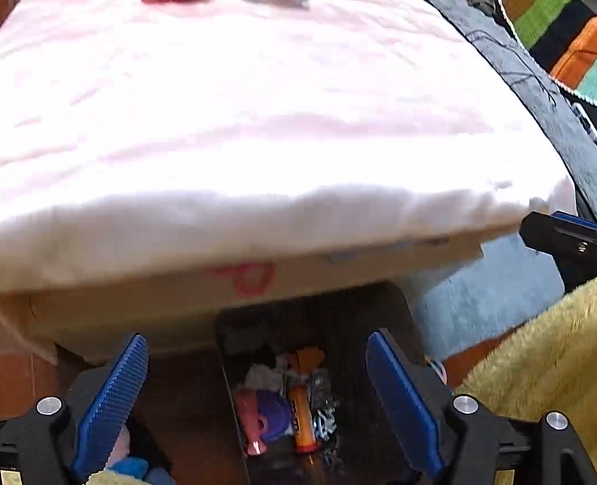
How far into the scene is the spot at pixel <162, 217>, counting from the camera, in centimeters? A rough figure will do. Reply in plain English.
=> The depth of the spot at pixel <162, 217> is 15 cm.
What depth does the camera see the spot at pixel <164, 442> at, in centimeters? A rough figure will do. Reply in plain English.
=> In this image, the depth of the spot at pixel <164, 442> is roughly 41 cm.
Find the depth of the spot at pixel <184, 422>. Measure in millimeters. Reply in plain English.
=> The camera is separated from the spot at pixel <184, 422> by 429 mm.
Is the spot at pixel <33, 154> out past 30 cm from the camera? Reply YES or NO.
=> NO
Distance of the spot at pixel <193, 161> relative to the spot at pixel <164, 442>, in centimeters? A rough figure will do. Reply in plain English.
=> The spot at pixel <193, 161> lies at a distance from the spot at pixel <164, 442> of about 43 cm.
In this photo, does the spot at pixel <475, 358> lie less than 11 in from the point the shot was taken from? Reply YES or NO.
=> NO
